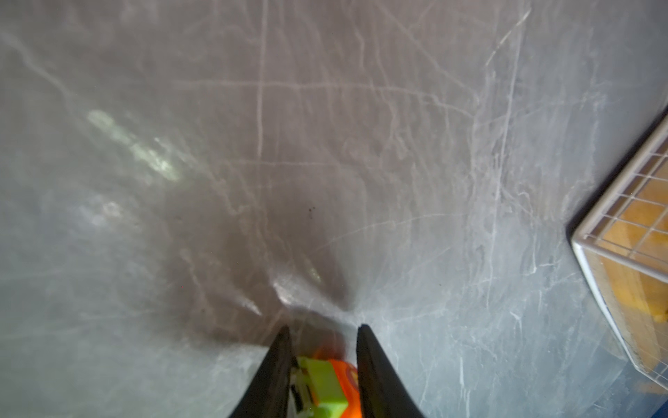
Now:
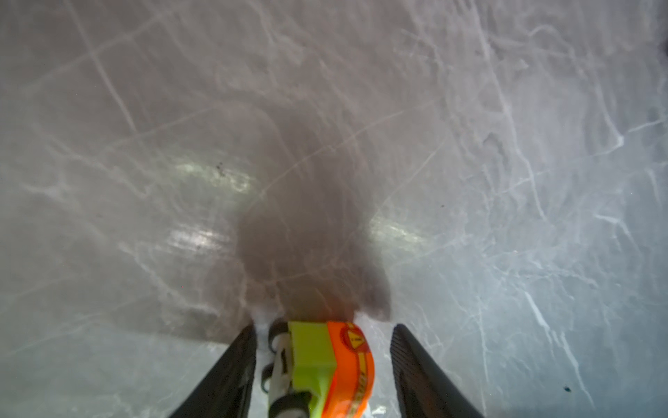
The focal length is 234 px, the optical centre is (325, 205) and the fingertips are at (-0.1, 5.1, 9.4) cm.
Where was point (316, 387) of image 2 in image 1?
out of view
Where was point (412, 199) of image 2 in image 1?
[425, 274]
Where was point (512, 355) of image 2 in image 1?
[436, 405]
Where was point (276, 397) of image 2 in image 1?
out of view
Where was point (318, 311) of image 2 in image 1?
[325, 349]
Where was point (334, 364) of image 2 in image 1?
[346, 405]
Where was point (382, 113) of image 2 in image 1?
[432, 211]
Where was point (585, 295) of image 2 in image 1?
[489, 365]
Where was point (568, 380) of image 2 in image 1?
out of view
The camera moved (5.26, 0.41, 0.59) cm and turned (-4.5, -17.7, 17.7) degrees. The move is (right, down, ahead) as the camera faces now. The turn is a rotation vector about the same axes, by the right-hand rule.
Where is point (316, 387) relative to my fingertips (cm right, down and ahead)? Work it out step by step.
In image 1: out of view, so can't triangulate
Estimated depth ≈ 7.7 cm
Right of the camera ≈ -0.3 cm
Down from the camera ≈ 5.6 cm
From the fingertips = (right, down, depth) − fingertips = (-0.3, 5.6, 7.7) − (-0.1, 5.1, 9.4) = (-0.2, 0.5, -1.7) cm
Between the fingers? yes
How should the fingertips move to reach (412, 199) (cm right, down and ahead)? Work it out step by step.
In image 1: (425, 274)
Lens distortion: small
Corrected for the turn = (425, 274) rotated by (4.5, 17.7, -17.7) degrees = (542, 215)
Disparity in x = 542 − 412 = 130 px
Pixels from centre = 542 − 325 = 217 px
Depth = (focal length × move right − pixels from centre × move ahead) / disparity = (234 × 5.26 − 217 × 0.59) / 130 = (1230.84 − 128.03) / 130 = 1102.81 / 130 = 8.5 cm
Right of the camera = (x − centre x) × depth / focal length = (412 − 325) × 8.5 / 234 = 3.2 cm
Down from the camera = (y − centre y) × depth / focal length = (199 − 205) × 8.5 / 234 = -0.2 cm
From the fingertips = (right, down, depth) − fingertips = (3.2, -0.2, 8.5) − (-0.1, 5.1, 9.4) = (3.3, -5.3, -0.9) cm
Between the fingers? no
